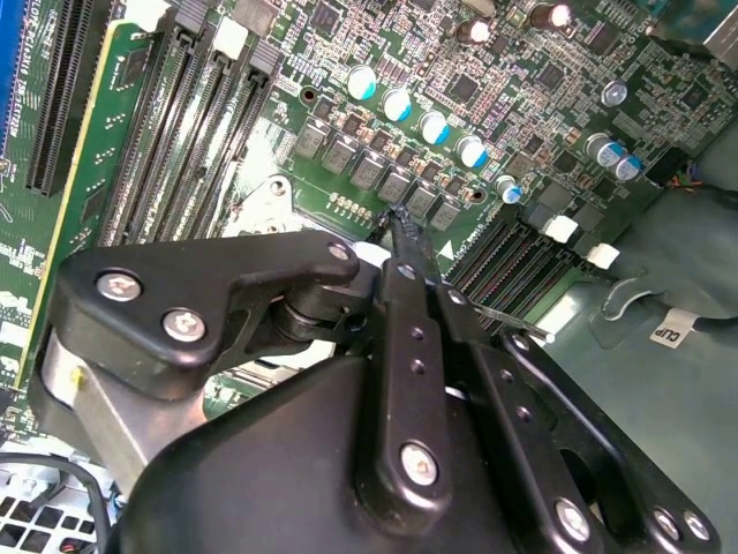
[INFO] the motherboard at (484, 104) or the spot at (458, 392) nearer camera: the spot at (458, 392)
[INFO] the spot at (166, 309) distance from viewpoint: 7 cm
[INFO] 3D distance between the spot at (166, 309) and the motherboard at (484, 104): 12 cm
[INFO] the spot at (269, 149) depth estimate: 15 cm
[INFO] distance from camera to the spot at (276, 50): 12 cm
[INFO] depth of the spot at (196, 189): 16 cm
